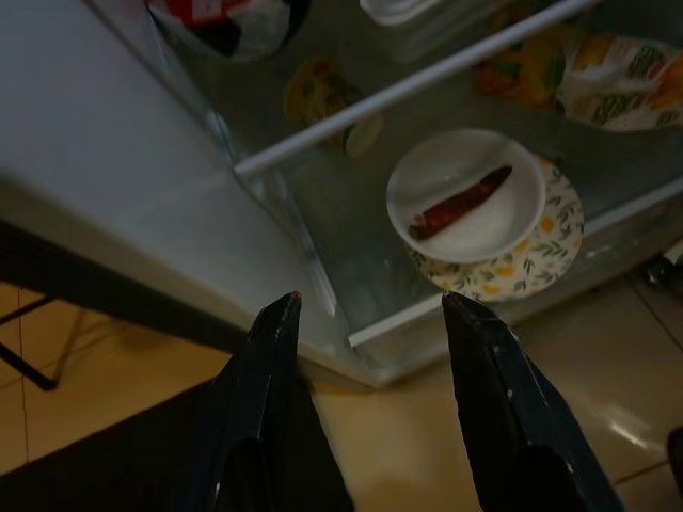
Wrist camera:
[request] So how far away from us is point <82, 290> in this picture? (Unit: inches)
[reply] It's 4.6 in away.
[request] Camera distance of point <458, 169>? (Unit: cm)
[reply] I'd estimate 35.9 cm.
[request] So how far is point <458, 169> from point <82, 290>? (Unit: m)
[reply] Around 0.307 m, point to point.
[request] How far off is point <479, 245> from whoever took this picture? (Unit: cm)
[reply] Roughly 34.4 cm from the viewpoint.
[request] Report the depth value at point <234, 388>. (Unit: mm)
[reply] Close to 75 mm.
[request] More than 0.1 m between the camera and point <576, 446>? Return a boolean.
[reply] False
